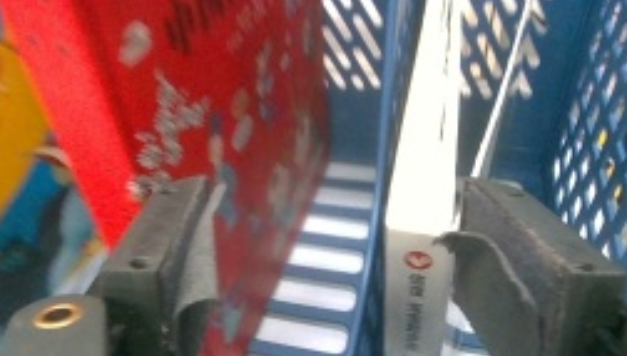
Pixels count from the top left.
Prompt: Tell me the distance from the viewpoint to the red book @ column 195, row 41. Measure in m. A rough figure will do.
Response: approximately 0.16m

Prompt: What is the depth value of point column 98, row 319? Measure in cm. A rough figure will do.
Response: approximately 6cm

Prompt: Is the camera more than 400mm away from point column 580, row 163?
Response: nope

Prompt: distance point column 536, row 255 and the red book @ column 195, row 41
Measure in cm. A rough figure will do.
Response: approximately 12cm

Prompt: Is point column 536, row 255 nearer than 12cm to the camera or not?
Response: yep

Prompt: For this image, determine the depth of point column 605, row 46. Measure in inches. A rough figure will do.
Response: approximately 9in

